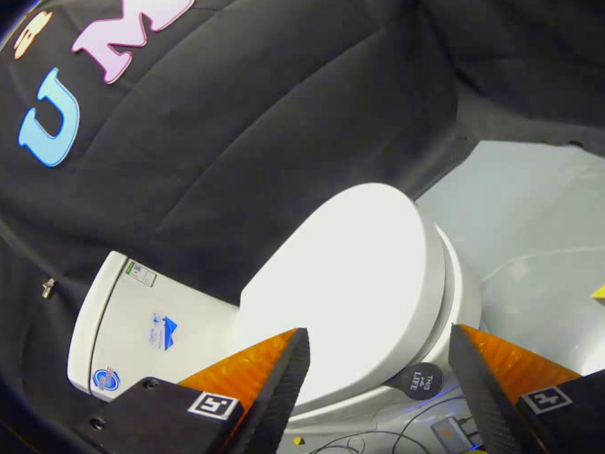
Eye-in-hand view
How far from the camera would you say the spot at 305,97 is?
69.8 centimetres
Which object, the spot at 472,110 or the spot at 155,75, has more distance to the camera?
the spot at 472,110
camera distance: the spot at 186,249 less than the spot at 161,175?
no
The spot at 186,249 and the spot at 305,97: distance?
62.0 centimetres
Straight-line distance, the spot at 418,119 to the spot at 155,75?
76.9 centimetres
